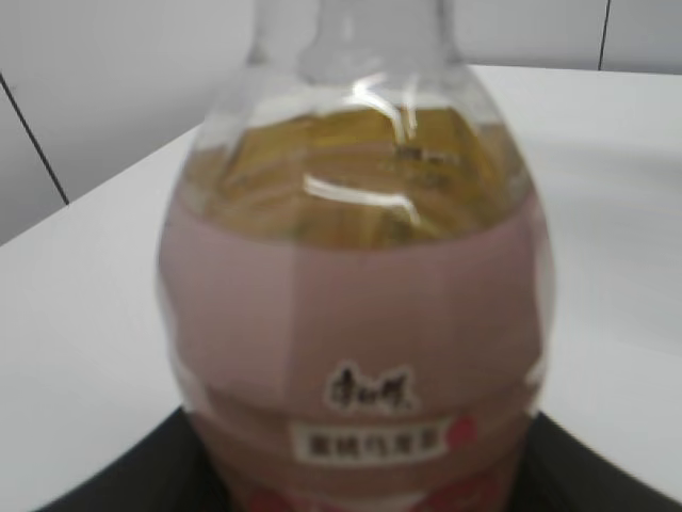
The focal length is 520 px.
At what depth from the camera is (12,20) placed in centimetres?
48.3

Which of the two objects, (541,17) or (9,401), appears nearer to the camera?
(9,401)

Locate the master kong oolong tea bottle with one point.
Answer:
(358, 321)

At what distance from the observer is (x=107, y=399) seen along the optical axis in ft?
0.991

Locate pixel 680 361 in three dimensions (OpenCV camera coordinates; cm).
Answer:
(17.4, 6.3, 27.1)

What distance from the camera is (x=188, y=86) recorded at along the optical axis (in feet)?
2.148

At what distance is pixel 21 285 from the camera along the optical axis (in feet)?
1.332

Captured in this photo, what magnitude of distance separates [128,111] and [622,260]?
1.711ft

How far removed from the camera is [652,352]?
0.277 meters

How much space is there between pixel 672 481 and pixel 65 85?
58.3cm

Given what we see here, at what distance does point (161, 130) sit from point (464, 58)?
1.257ft

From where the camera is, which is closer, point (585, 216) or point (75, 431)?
point (75, 431)

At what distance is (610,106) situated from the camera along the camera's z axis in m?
0.505

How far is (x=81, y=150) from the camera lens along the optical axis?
0.565 m

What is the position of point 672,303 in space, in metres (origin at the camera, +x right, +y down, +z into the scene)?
(0.189, 0.037, 0.301)

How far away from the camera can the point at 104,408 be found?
29.7 cm

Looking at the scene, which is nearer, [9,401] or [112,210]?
[9,401]

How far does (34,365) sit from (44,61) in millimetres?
325
